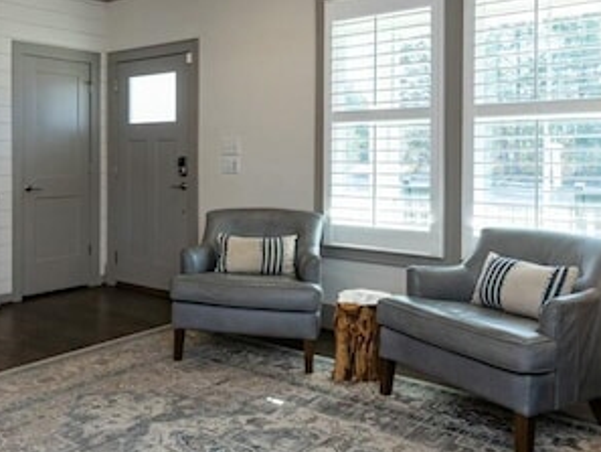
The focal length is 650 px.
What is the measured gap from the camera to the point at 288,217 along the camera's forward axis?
4.51 m

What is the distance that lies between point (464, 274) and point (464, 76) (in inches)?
47.5

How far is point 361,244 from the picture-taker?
4.53 metres

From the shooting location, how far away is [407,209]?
4310 millimetres

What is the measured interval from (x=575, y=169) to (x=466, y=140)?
601 mm

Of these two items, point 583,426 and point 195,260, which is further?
point 195,260

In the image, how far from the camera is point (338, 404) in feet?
10.9

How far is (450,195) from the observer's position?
4.14 m

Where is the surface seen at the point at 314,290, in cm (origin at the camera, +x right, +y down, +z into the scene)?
(6, 36, 381)

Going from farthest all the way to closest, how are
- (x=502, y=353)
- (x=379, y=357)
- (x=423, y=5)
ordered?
(x=423, y=5) → (x=379, y=357) → (x=502, y=353)

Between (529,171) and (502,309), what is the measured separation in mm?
922

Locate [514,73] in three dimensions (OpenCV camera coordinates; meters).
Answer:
(1.19, -0.87, 3.88)

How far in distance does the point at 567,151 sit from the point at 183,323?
92.6 inches

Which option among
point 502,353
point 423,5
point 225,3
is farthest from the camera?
point 225,3

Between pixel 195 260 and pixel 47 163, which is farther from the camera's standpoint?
pixel 47 163

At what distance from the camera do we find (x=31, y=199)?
5261 mm

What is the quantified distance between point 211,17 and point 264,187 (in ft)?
4.82

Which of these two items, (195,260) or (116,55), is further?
(116,55)

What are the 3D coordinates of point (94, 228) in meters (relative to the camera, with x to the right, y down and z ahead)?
(-1.93, 0.02, 5.85)

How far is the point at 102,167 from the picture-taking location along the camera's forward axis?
232 inches

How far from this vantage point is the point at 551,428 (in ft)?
10.5

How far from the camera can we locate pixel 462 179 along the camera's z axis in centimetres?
410

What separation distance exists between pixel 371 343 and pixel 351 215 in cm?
115
